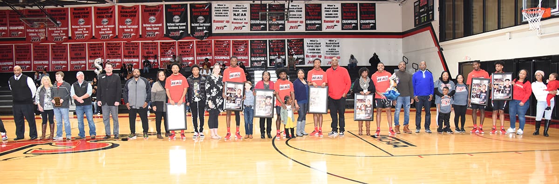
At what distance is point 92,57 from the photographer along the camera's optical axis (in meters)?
21.4

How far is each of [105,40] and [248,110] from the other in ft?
53.5

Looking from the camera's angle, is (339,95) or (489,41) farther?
(489,41)

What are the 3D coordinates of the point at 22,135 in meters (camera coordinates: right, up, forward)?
(-5.72, -0.97, 8.62)

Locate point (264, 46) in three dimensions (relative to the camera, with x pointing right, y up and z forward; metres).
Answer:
(-0.86, 2.55, 21.98)

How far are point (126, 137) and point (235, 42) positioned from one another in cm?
1366

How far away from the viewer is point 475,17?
15.4 meters

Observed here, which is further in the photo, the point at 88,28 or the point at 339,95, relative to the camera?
the point at 88,28

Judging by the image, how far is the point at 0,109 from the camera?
55.7 ft

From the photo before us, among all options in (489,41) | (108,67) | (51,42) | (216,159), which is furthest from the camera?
(51,42)

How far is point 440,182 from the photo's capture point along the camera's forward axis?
4.61 meters

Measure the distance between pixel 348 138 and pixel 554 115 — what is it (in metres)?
7.74

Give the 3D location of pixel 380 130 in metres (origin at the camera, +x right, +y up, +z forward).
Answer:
(2.47, -0.93, 9.45)

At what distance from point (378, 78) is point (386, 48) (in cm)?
1515

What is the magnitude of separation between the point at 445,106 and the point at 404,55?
1464cm

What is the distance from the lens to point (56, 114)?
8.39m

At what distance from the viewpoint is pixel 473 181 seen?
4.59 m

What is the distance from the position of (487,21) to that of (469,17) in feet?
3.94

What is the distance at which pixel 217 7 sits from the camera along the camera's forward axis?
21547 millimetres

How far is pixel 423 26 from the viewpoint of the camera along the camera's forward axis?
19.9m

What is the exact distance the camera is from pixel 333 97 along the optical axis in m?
8.23

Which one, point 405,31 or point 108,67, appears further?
point 405,31

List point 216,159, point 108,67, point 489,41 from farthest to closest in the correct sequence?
point 489,41 → point 108,67 → point 216,159
